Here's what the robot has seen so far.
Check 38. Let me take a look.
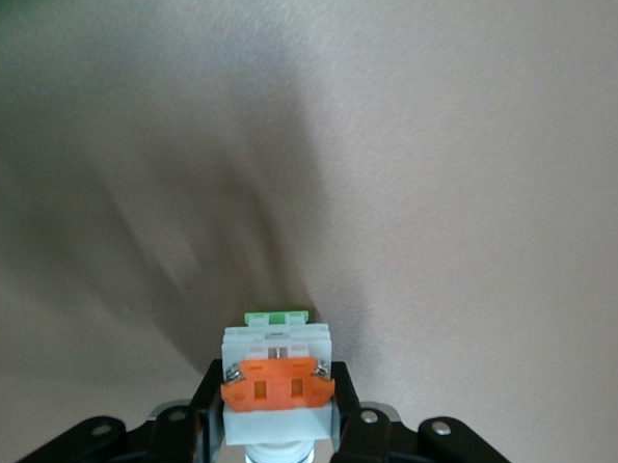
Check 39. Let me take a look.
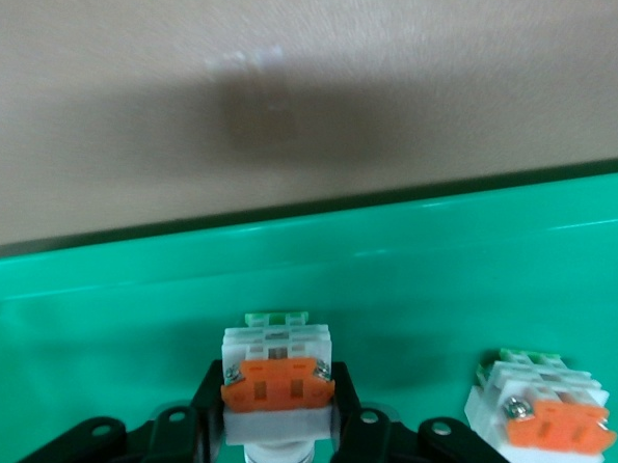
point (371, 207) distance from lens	140 millimeters
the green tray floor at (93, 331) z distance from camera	168 millimeters
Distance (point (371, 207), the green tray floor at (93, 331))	126 millimeters
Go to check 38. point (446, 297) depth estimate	177 millimeters
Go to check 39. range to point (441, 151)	141 millimeters
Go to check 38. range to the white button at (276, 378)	131 millimeters
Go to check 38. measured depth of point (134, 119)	128 millimeters
